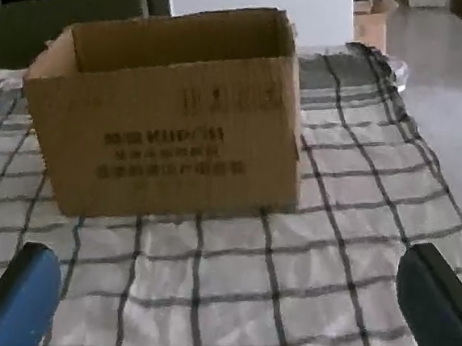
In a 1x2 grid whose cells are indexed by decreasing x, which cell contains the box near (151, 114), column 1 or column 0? Column 1
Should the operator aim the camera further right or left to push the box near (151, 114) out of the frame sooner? Right
